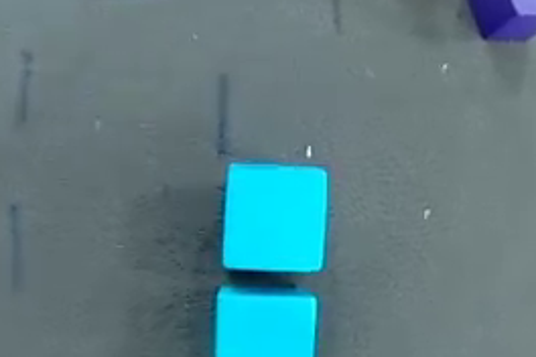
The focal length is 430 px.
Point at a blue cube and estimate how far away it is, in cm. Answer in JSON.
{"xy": [275, 218], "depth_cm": 12.7}
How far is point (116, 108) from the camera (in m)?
0.153
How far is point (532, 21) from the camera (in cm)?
14.2
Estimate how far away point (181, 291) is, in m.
0.154
